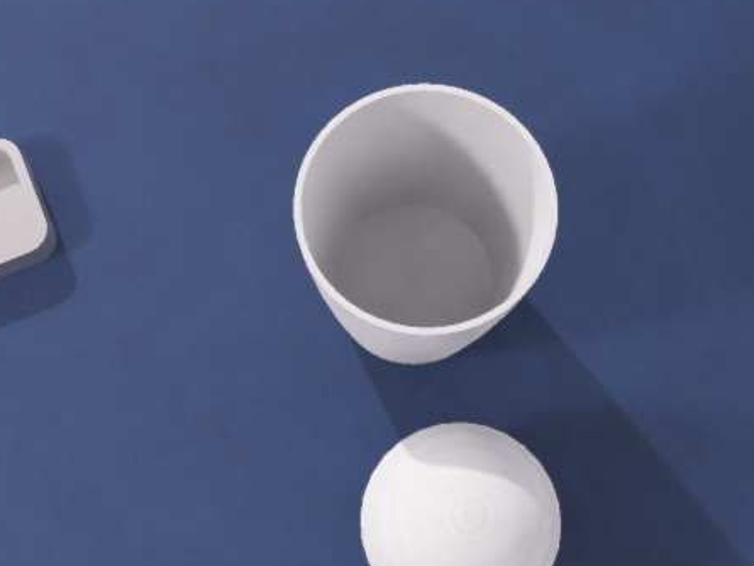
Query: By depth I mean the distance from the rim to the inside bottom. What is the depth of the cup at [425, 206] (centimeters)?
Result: 8.1 centimetres
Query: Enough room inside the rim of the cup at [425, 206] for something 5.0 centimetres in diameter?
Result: Yes
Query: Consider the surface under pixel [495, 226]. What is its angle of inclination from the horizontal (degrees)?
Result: 83 deg
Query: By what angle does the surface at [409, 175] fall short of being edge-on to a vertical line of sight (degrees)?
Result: 7 deg
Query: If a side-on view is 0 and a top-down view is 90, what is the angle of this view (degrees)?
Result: 74 deg
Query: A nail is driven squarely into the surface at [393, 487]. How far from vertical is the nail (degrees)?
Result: 49 deg
